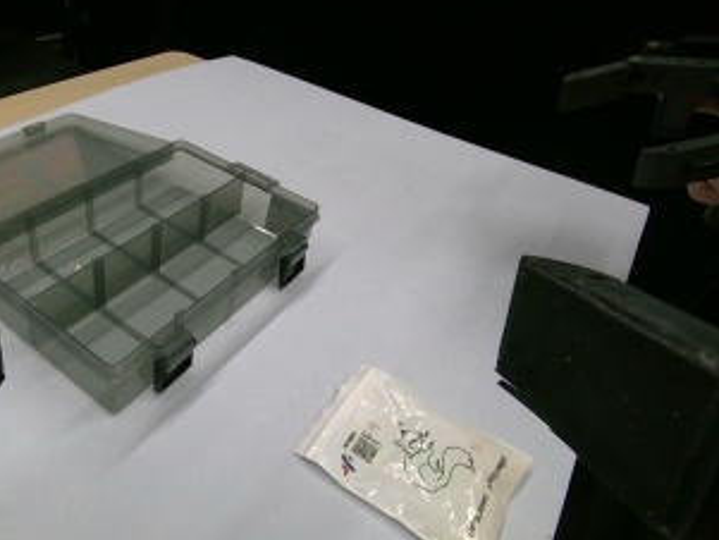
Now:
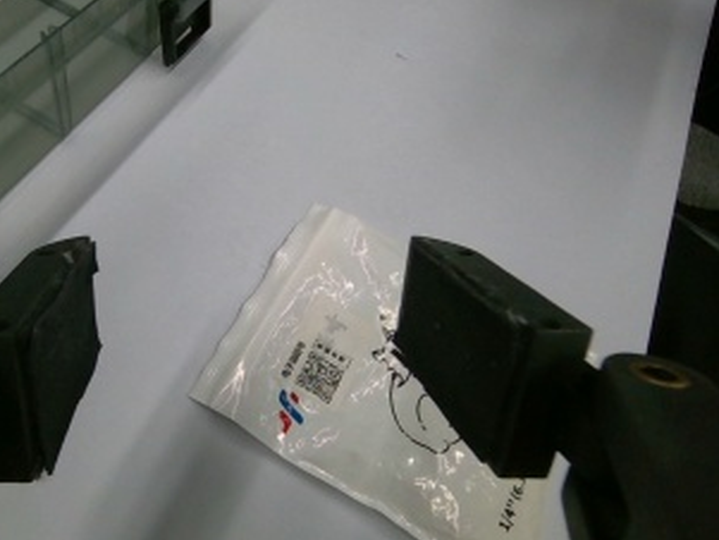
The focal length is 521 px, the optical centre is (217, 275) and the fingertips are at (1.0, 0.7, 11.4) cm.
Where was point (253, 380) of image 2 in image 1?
[328, 447]
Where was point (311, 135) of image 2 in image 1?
[360, 328]
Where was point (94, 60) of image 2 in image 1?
[246, 284]
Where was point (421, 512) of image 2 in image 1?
[424, 522]
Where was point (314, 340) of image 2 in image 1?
[361, 432]
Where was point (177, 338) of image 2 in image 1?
[286, 422]
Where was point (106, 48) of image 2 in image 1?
[252, 278]
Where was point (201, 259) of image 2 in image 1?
[299, 385]
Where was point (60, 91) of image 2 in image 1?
[231, 298]
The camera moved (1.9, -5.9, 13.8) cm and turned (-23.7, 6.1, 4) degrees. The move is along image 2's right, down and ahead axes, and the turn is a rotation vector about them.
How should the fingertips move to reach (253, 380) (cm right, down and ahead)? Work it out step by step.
Same point in image 1: (328, 447)
Lens distortion: small
With the camera's turn undone = (328, 447) rotated by (23.7, -6.1, -4) degrees = (271, 219)
Shift in y = 219 − 380 = -161 px
Pixels from centre = 219 − 275 = -56 px
Depth = (focal length × move down − pixels from centre × move ahead) ÷ shift = (521 × (-5.9) − (-56) × 13.8) ÷ (-161) = (-3073.9 − (-772.8)) ÷ (-161) = -2301.1 ÷ (-161) = 14.3 cm
Right of the camera = (x − centre x) × depth ÷ focal length = (253 − 217) × 14.3 ÷ 521 = 1.0 cm
Down from the camera = (y − centre y) × depth ÷ focal length = (380 − 275) × 14.3 ÷ 521 = 2.9 cm
From the fingertips = (right, down, depth) − fingertips = (1.0, 2.9, 14.3) − (1.0, 0.7, 11.4) = (0.0, 2.2, 2.9) cm
Would closing now pinch that exact spot? no
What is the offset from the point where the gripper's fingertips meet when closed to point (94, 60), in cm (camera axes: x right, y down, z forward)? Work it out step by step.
Same point in image 1: (246, 284)
Lens distortion: small
With the camera's turn undone = (246, 284) rotated by (23.7, -6.1, -4) degrees = (182, 57)
Shift in x = 182 − 94 = 88 px
Pixels from centre = 182 − 217 = -35 px
Depth = (focal length × move right − pixels from centre × move ahead) ÷ shift = (521 × 1.9 − (-35) × 13.8) ÷ 88 = (989.9 − (-483)) ÷ 88 = 1472.9 ÷ 88 = 16.7 cm
Right of the camera = (x − centre x) × depth ÷ focal length = (94 − 217) × 16.7 ÷ 521 = -3.9 cm
Down from the camera = (y − centre y) × depth ÷ focal length = (60 − 275) × 16.7 ÷ 521 = -6.9 cm
From the fingertips = (right, down, depth) − fingertips = (-3.9, -6.9, 16.7) − (1.0, 0.7, 11.4) = (-4.9, -7.6, 5.3) cm
Would closing now pinch that exact spot? no
